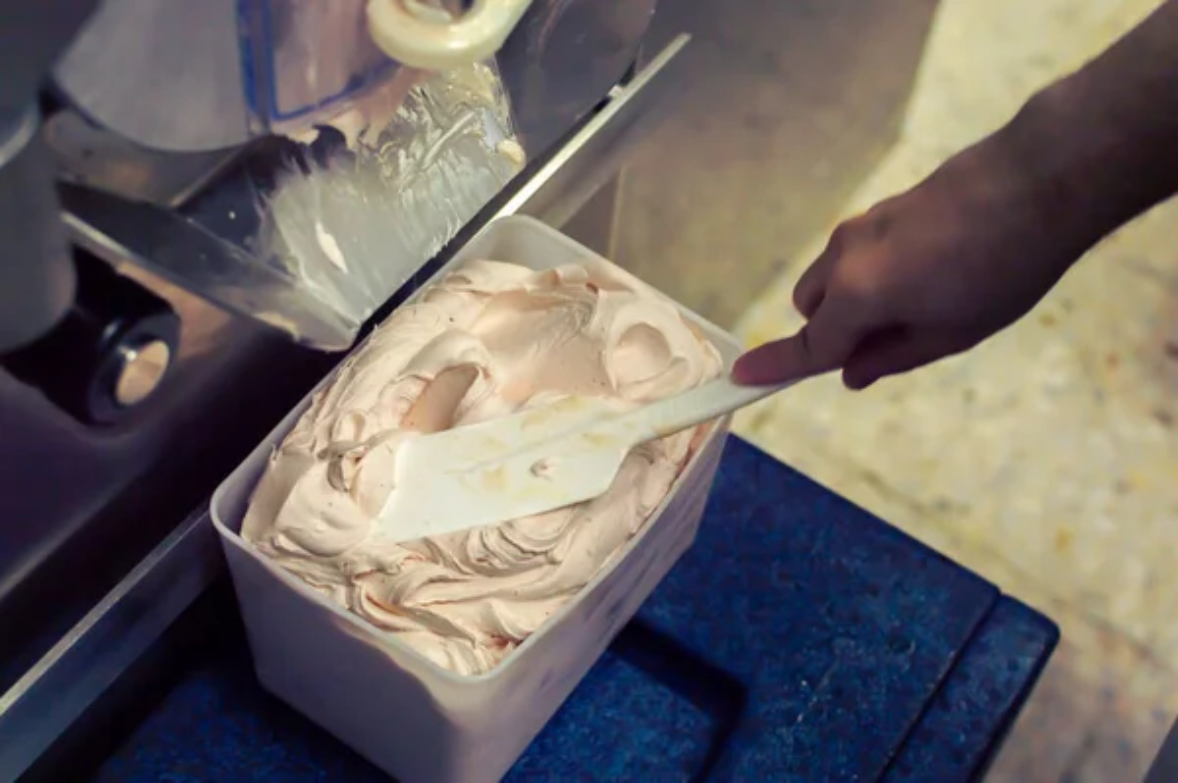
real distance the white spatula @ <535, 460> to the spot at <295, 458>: 12.9 centimetres.
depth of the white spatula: 108.8 centimetres.
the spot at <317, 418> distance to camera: 109.6 centimetres.
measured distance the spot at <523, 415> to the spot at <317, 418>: 11.3 centimetres.
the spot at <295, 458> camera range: 107.3 centimetres.
